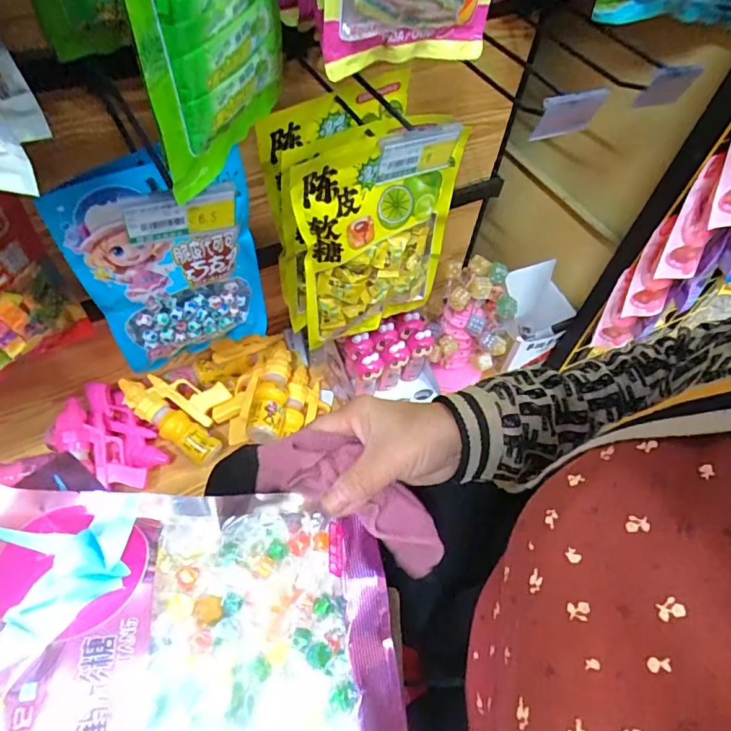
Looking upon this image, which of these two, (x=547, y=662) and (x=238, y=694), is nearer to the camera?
(x=547, y=662)

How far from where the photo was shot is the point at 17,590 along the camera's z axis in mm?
251

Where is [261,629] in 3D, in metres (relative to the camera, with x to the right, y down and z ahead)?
(-0.058, 0.148, 0.276)

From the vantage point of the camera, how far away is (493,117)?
2.653ft

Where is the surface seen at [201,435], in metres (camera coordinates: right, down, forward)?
(-0.264, 0.112, 0.794)

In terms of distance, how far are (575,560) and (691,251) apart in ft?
1.942

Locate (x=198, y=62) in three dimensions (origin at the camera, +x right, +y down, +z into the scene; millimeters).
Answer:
(-104, -189, 306)

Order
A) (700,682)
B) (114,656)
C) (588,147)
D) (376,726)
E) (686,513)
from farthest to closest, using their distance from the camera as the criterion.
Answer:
(588,147) → (376,726) → (114,656) → (686,513) → (700,682)

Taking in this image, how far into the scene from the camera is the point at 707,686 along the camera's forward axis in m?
0.155

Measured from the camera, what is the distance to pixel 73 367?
76.4cm

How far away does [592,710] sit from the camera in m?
0.172

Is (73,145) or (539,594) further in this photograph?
(73,145)

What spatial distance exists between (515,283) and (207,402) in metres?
0.580

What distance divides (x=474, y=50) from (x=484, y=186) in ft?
1.450

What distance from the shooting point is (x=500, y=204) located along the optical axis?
3.061ft

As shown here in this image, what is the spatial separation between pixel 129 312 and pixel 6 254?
124 mm

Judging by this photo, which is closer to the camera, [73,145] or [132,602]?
[132,602]

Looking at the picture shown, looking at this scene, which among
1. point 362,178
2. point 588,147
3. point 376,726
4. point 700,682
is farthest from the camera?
point 588,147

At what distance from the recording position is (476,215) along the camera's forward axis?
3.030 ft

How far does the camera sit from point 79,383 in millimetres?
793

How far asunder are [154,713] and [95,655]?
42 millimetres

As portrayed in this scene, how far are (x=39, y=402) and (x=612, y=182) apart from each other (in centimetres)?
100.9

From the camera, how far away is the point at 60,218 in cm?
39.9
